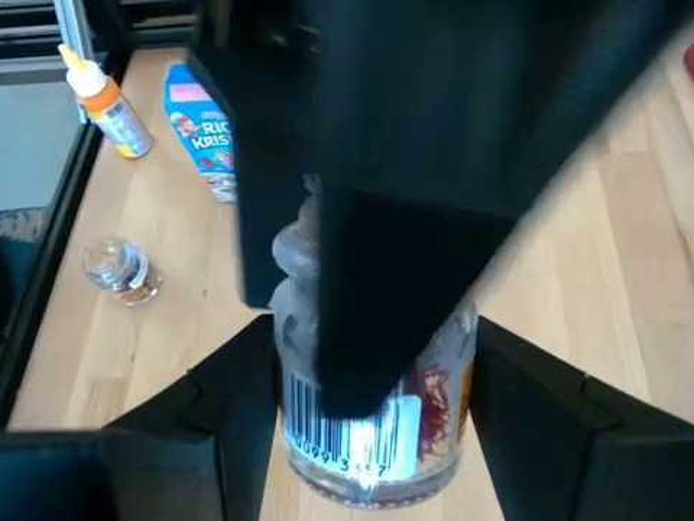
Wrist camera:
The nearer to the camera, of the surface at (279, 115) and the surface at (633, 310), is the surface at (279, 115).
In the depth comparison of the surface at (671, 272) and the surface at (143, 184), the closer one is the surface at (671, 272).
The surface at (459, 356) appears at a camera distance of 86 millimeters.
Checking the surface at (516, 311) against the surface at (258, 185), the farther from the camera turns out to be the surface at (516, 311).
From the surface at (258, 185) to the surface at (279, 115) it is 21 millimeters.
